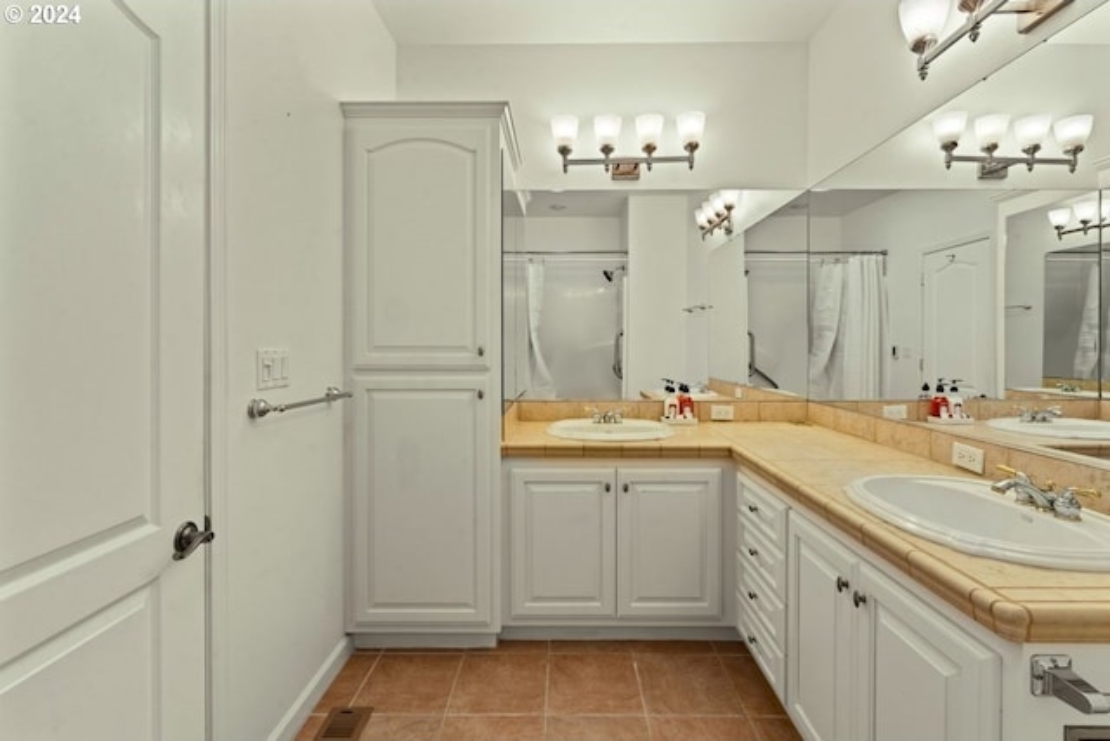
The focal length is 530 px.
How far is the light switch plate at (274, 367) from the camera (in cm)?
154.5
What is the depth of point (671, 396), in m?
2.655
